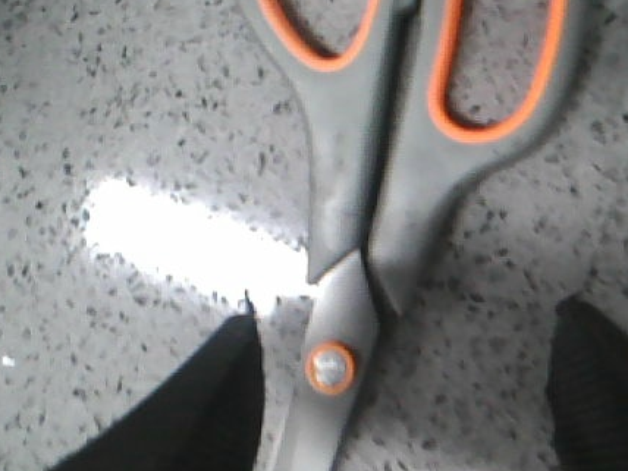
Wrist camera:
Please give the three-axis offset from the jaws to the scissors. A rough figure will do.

Left by 0 centimetres, up by 2 centimetres, forward by 4 centimetres.

